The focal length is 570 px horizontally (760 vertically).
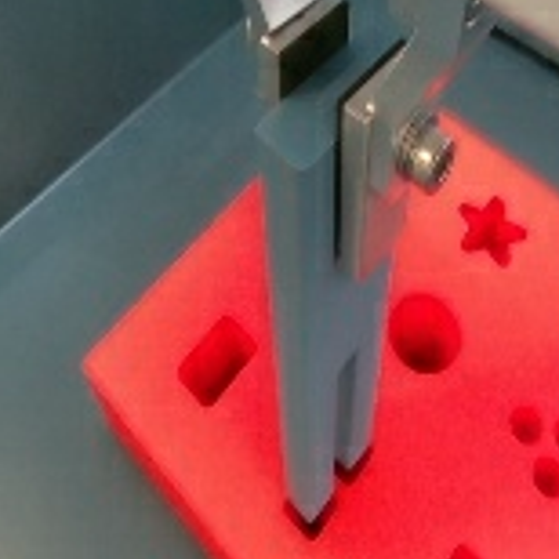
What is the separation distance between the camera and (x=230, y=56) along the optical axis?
457 mm

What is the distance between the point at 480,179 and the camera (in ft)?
1.05

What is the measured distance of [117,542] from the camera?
282mm

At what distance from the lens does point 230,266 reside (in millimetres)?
299

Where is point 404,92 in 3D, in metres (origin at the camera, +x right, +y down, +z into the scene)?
(0.024, -0.027, 0.109)

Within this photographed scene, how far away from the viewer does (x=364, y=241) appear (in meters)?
0.14

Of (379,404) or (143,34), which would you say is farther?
(143,34)

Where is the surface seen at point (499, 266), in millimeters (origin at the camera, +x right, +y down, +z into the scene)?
(115, -5, 292)

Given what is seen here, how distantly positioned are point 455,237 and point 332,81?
0.633 ft

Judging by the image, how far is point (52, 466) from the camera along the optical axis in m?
0.30

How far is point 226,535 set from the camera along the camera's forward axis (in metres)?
0.23

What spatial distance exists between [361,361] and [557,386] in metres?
0.13

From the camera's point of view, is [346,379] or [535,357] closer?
[346,379]

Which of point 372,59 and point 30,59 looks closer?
point 372,59

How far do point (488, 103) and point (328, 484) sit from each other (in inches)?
11.71

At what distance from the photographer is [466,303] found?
28.3 centimetres

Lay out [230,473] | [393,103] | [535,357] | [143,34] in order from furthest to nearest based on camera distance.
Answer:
[143,34]
[535,357]
[230,473]
[393,103]

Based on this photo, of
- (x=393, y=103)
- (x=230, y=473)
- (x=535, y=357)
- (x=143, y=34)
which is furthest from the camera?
(x=143, y=34)

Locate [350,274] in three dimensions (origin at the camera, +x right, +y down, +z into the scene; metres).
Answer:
(0.019, -0.001, 0.147)

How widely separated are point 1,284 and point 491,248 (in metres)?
0.29

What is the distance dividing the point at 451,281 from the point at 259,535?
0.453 feet

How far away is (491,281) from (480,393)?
5.2 centimetres

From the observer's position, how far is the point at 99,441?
308 mm
